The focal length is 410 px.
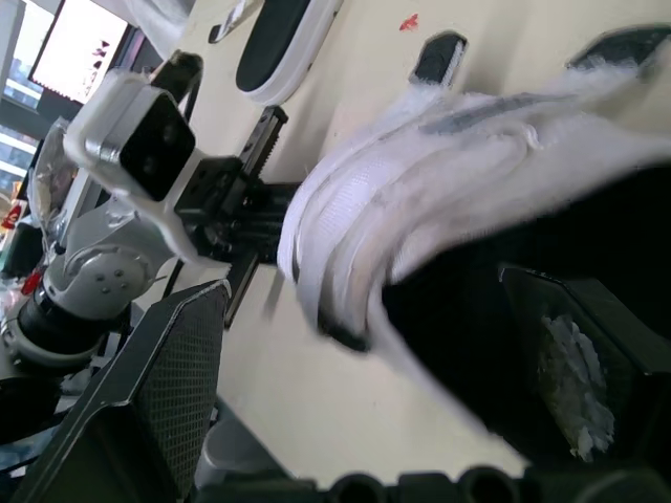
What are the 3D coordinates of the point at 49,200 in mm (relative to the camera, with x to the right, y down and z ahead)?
(-930, -178, 1311)

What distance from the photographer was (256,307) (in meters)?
0.284

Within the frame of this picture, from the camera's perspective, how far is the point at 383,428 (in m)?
0.187

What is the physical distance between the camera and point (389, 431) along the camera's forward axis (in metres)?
0.184

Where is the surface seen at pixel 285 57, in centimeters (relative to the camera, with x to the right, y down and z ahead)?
(-4.0, -15.3, 31.4)

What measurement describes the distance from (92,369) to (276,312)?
18.0 cm

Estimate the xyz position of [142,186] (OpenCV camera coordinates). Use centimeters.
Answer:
(-8.8, -3.1, 18.5)

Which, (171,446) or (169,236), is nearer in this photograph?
(171,446)

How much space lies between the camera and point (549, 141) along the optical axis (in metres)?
0.115

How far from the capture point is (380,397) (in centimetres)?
19.3

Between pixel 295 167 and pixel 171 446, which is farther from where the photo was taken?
pixel 295 167

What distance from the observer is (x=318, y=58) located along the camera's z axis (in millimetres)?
334

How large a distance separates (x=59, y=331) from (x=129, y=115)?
0.638 feet

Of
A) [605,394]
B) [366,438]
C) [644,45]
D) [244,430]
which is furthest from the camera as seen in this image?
[244,430]

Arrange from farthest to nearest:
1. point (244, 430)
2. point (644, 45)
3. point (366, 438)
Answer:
1. point (244, 430)
2. point (366, 438)
3. point (644, 45)

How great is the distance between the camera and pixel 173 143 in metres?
0.195

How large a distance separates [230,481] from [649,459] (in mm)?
61

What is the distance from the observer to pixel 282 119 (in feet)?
0.761

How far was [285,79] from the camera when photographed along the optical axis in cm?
32.0

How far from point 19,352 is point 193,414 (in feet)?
0.962

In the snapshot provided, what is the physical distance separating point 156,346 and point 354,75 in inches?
10.45

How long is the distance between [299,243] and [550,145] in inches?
3.26
